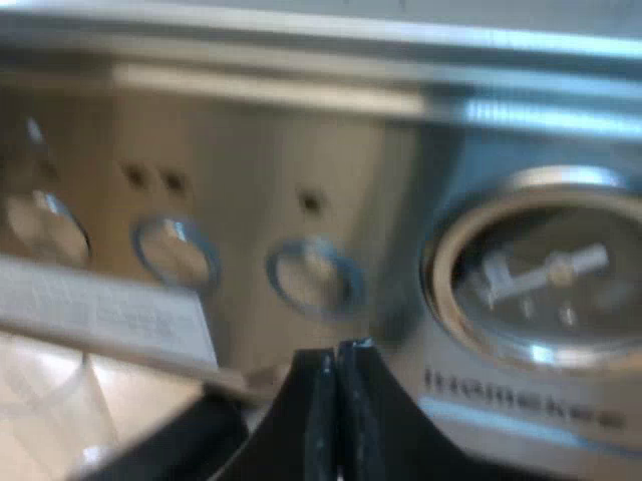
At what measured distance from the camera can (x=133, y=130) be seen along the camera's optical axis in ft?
0.362

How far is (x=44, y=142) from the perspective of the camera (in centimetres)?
11.9

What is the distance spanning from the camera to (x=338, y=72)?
0.093 m

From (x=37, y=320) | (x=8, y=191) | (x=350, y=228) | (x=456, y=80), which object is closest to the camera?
(x=456, y=80)

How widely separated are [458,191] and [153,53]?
0.054 meters

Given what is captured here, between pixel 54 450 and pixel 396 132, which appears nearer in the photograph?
pixel 396 132

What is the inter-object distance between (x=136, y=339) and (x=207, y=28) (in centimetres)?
8.5

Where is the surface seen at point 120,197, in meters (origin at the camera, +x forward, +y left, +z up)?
(0.122, 0.041, 0.011)

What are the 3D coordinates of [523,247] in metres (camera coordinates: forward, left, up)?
(0.104, -0.032, 0.001)

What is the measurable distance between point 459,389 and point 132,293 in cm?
7.6

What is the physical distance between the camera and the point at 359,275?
0.117m

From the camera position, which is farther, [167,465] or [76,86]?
[167,465]

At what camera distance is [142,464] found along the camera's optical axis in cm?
17.2

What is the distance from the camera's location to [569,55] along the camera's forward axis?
8.5 cm

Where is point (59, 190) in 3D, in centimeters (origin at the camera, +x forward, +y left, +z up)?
(12.6, 5.5, 1.2)

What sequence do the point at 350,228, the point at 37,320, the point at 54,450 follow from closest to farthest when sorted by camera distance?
the point at 350,228 → the point at 37,320 → the point at 54,450

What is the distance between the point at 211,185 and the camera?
11.3 centimetres

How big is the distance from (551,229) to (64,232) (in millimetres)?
100

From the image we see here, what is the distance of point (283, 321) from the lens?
0.132 metres

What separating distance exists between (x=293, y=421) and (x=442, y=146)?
1.84 inches

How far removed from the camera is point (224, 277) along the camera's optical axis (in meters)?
0.129

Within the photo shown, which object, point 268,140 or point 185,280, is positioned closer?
point 268,140
